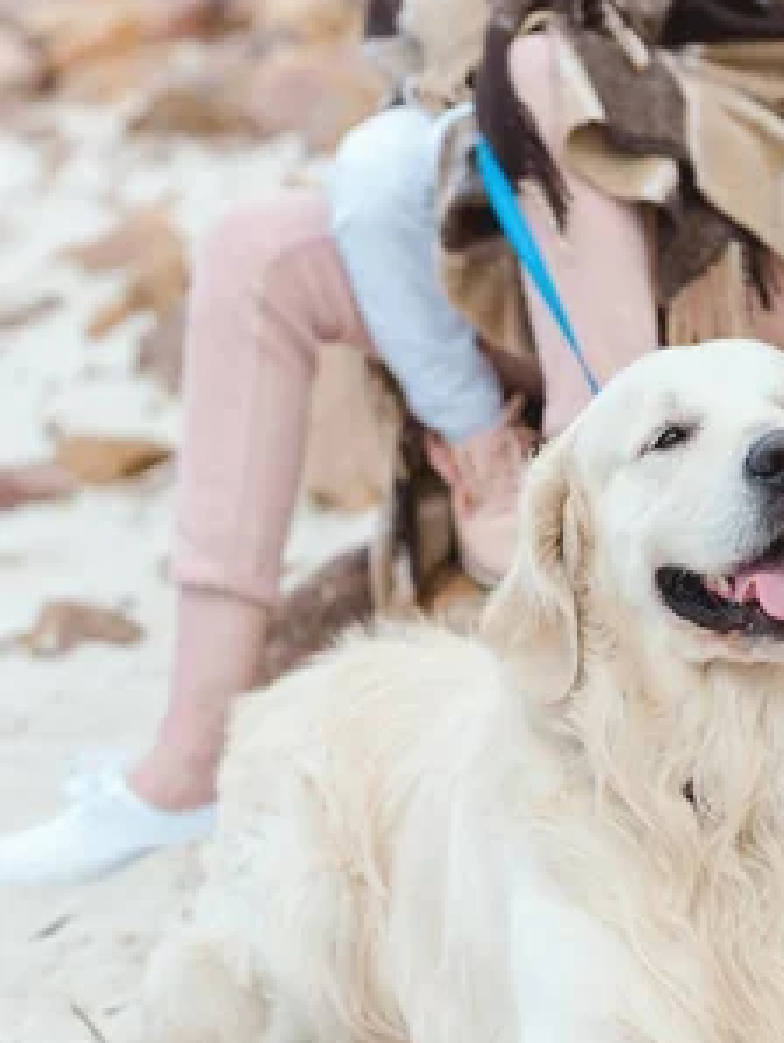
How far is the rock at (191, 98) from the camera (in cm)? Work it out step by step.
Endpoints: (128, 124), (254, 125)
Real span ≈ 37.4 cm
Span in pixels = √((254 - 128)² + (125 - 124)²) = 126 px
Focal length ≈ 2480 px
Distance = focal length · real span / span in pixels = 2480 · 37.4 / 126 = 736.1 cm
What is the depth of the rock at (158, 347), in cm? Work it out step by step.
Endpoints: (178, 300), (172, 394)
Real span ≈ 22.4 cm
Span in pixels = √((178 - 172)² + (394 - 300)²) = 94 px
Distance = focal length · real span / span in pixels = 2480 · 22.4 / 94 = 591.0 cm
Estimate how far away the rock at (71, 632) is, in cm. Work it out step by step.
Endpoints: (0, 644), (138, 622)
Real span ≈ 26.7 cm
Span in pixels = √((138 - 0)² + (644 - 622)²) = 140 px
Distance = focal length · real span / span in pixels = 2480 · 26.7 / 140 = 473.0 cm
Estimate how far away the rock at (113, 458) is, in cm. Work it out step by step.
Endpoints: (54, 459), (170, 459)
Real span ≈ 25.8 cm
Span in pixels = 170 - 54 = 116 px
Distance = focal length · real span / span in pixels = 2480 · 25.8 / 116 = 551.6 cm
